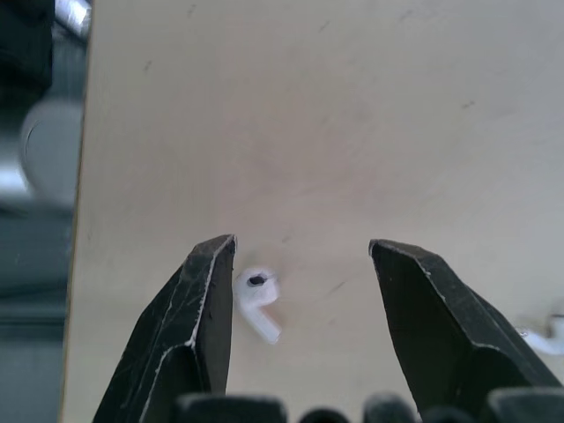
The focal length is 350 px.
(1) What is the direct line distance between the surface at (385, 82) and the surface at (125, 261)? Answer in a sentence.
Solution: In the real scene, the surface at (385, 82) and the surface at (125, 261) are separated by 118 millimeters, point to point.
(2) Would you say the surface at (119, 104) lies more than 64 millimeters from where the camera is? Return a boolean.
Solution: true
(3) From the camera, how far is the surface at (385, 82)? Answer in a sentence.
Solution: The distance from the camera to the surface at (385, 82) is 132 millimeters.
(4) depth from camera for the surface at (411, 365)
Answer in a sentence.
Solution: Measured from the camera, the surface at (411, 365) is 77 millimeters away.
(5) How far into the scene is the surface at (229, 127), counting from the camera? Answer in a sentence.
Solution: In this image, the depth of the surface at (229, 127) is roughly 126 millimeters.
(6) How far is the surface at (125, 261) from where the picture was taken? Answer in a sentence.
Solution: From the viewpoint of this photo, the surface at (125, 261) is 121 millimeters away.
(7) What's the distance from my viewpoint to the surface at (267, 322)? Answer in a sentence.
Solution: From the lens, the surface at (267, 322) is about 124 millimeters away.
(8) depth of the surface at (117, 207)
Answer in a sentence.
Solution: In this image, the depth of the surface at (117, 207) is roughly 121 millimeters.
